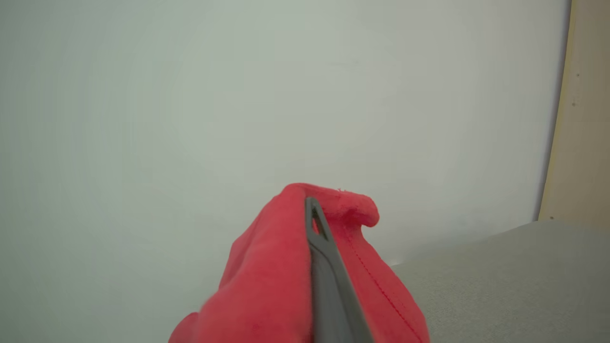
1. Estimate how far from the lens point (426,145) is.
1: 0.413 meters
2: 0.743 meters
2
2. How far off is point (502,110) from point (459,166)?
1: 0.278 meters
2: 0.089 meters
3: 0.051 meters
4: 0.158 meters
1
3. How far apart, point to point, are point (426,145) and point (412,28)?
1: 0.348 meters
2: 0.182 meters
1
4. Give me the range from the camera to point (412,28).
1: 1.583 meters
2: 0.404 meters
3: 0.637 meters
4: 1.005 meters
3
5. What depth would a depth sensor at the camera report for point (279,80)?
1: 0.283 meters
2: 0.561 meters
2
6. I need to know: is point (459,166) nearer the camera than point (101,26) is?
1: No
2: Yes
1
